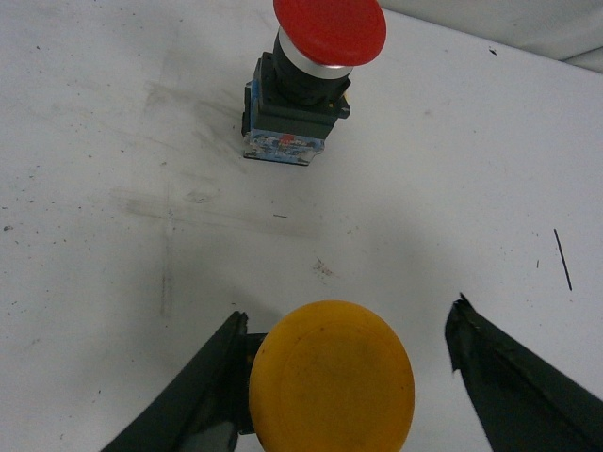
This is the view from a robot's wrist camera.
Let me know the depth of the red-capped button. I need it in cm. Roughly is fine. (Use "none" if it's out of view.)
11
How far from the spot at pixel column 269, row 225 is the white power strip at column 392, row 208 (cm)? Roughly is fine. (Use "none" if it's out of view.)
none
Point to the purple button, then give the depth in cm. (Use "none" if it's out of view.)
none
Tell me the distance from the camera to the spot at pixel column 94, row 164. I need it in cm. Roughly is fine.
15
distance camera the spot at pixel column 217, row 197
I need it in cm. Roughly is fine.
16
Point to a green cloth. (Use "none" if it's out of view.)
none
